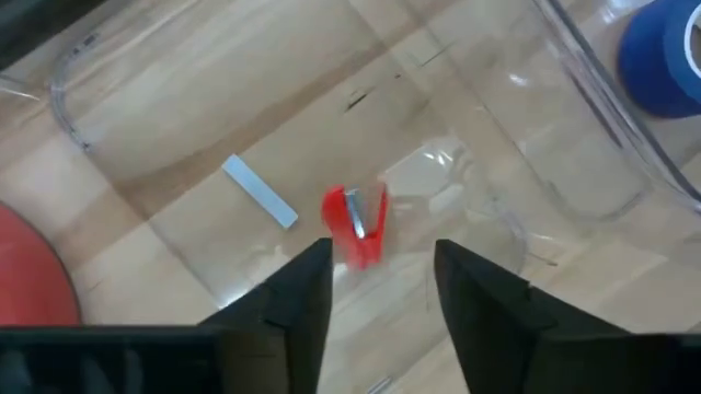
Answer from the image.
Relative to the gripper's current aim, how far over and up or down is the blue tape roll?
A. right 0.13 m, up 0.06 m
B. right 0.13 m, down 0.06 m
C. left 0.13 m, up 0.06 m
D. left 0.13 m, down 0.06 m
A. right 0.13 m, up 0.06 m
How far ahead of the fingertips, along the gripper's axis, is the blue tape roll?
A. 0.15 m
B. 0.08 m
B. 0.08 m
